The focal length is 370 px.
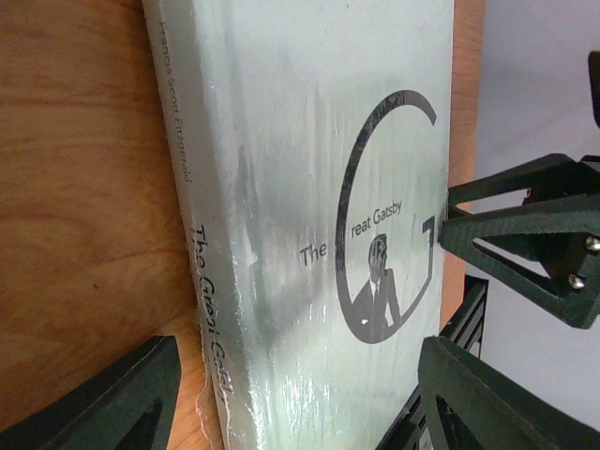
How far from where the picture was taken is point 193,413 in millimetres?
108

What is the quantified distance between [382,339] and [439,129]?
0.331 feet

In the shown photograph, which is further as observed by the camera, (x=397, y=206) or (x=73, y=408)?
(x=397, y=206)

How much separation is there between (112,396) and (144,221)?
0.039m

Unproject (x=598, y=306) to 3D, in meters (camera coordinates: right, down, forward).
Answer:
(0.141, 0.037, 0.170)

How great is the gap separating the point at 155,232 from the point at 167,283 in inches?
0.56

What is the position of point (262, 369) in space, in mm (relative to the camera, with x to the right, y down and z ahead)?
(-9, 37, 96)

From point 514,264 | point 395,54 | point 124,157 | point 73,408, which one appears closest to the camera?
point 73,408

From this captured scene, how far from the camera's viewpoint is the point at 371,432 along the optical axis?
164 mm

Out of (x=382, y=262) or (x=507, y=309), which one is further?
(x=507, y=309)

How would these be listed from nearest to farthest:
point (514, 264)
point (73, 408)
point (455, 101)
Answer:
1. point (73, 408)
2. point (514, 264)
3. point (455, 101)

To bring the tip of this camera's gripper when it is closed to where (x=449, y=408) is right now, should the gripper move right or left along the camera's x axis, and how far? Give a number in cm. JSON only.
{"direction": "right", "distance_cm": 3.2}

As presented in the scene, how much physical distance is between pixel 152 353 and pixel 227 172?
1.72 inches

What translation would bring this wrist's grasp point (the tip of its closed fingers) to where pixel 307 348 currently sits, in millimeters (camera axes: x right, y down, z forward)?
(2, 2, 15)

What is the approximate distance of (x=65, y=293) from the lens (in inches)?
2.97

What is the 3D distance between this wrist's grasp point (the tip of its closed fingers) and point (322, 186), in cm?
4.7

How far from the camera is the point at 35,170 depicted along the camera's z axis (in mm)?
68

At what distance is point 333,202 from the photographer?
110 mm

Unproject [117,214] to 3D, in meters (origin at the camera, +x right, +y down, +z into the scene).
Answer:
(-0.040, -0.003, 0.082)

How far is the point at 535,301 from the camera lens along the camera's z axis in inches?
7.23

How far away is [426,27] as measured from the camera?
0.146m

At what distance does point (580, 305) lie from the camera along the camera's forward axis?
0.173 metres

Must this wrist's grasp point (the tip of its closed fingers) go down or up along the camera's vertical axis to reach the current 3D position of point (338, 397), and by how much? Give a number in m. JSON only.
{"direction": "down", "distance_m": 0.027}

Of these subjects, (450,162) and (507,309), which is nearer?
(450,162)

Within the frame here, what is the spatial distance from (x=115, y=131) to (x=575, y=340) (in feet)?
1.497

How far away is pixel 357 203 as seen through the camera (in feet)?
0.398
